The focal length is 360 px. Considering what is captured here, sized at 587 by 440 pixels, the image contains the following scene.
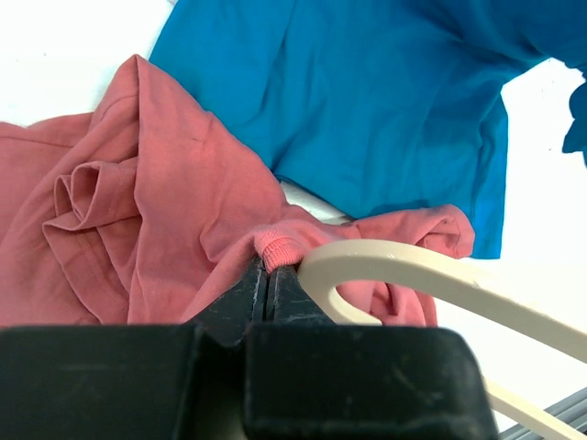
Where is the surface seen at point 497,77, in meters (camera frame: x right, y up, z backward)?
(0.232, 0.161, -0.392)

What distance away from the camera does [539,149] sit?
42.9cm

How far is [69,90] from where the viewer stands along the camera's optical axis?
0.264 meters

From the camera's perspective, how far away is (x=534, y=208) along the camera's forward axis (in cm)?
42.4

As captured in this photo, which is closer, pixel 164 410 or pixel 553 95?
pixel 164 410

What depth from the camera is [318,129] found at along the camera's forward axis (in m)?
0.309

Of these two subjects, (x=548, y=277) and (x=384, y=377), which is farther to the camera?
(x=548, y=277)

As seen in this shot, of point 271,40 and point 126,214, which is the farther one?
point 271,40

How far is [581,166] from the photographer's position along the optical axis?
453 millimetres

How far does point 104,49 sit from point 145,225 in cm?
15.0

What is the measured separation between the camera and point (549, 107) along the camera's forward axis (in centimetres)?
43.6

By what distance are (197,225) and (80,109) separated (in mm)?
130

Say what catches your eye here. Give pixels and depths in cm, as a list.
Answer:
- shirt [156,211]: 23.1 cm

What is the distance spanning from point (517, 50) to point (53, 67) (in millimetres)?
406

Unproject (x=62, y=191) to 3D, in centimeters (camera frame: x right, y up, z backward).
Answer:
(-14.4, 2.1, -22.9)

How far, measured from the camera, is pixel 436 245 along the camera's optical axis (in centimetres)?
33.5

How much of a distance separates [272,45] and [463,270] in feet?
0.861

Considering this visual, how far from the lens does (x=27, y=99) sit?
255mm
